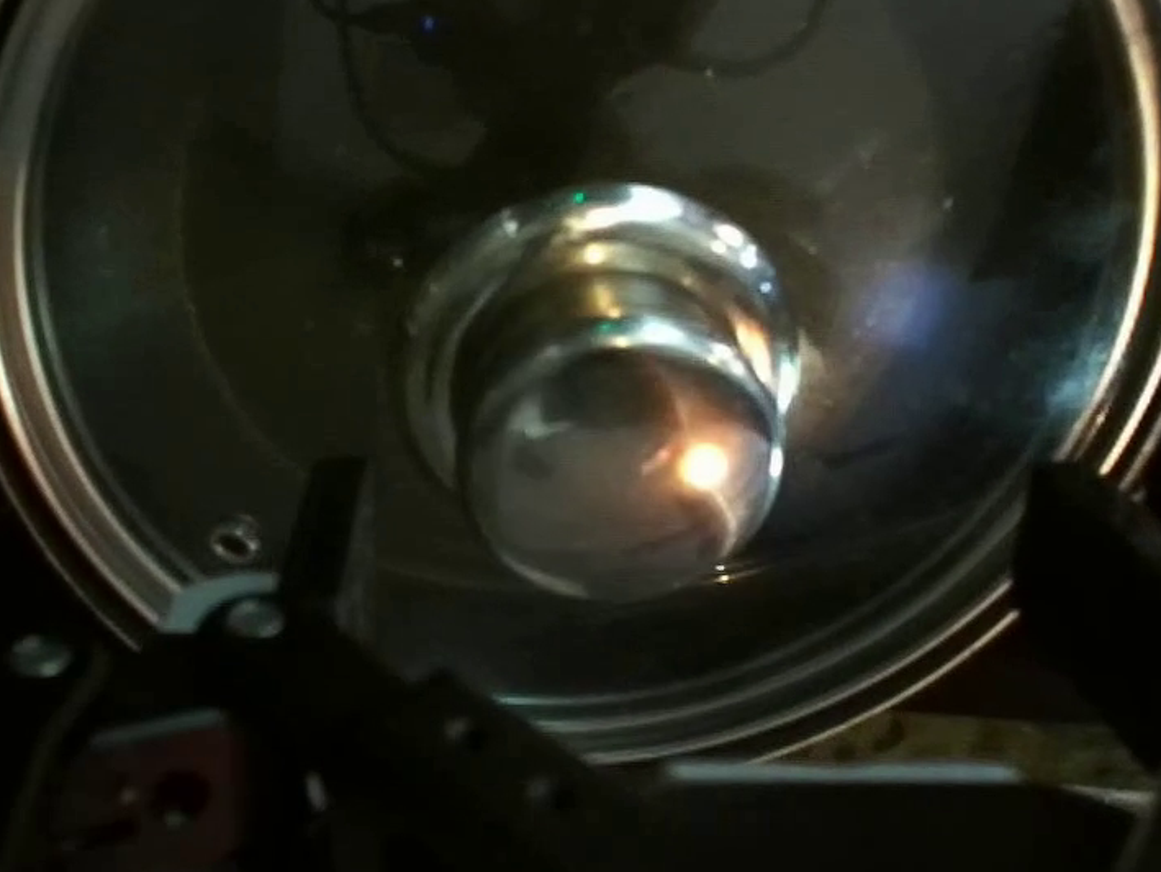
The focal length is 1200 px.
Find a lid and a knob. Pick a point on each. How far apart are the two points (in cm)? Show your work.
Lid: pixel (590, 149), depth ≈ 19.6 cm
Knob: pixel (605, 338), depth ≈ 15.0 cm
Offset in the image plane ≈ 3.2 cm
Depth offset = 19.6 − 15.0 = 4.6 cm
Distance = √(offset in the image plane² + depth offset²) = √(3.2² + 4.6²) = 5.6 cm
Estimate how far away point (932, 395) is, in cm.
21.4
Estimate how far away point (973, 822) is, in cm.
9.1
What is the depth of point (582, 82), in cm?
19.0
